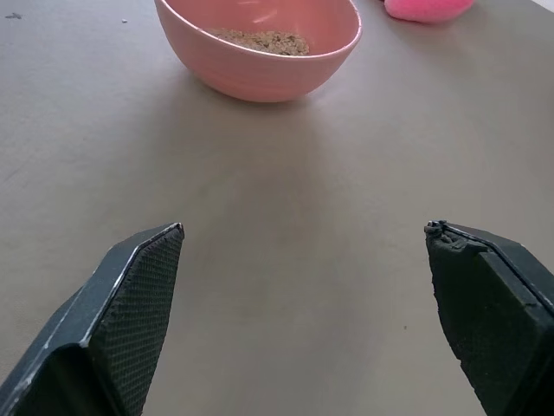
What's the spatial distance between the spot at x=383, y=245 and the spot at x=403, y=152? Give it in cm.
That's roughly 8.7 cm.

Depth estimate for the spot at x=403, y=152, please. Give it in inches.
Looks like 9.7 in.

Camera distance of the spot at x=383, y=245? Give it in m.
Around 0.196 m.

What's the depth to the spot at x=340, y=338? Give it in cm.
Looks like 15.9 cm.

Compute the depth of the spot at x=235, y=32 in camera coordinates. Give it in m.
0.253 m or so.

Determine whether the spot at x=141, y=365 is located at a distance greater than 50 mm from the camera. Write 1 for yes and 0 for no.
1

